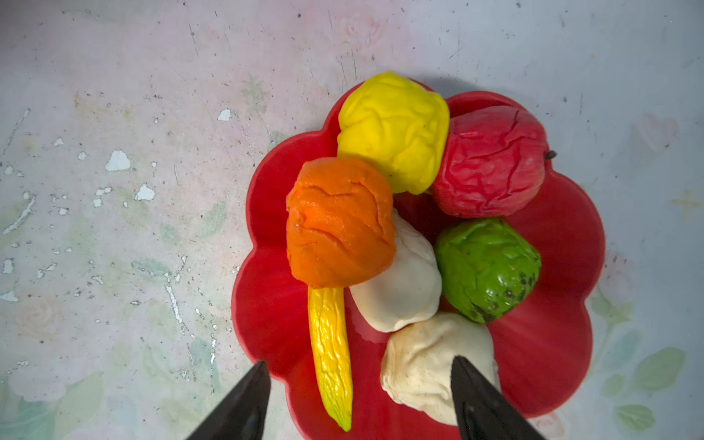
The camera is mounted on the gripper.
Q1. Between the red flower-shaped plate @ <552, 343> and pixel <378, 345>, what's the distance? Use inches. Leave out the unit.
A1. 5.1

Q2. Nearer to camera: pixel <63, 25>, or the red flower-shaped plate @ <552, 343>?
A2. red flower-shaped plate @ <552, 343>

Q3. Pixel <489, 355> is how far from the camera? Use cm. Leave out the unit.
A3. 15.5

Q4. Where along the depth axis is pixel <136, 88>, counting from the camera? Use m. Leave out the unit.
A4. 0.219

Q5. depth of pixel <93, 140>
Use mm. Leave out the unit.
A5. 218

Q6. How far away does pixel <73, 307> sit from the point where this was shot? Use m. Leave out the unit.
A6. 0.216

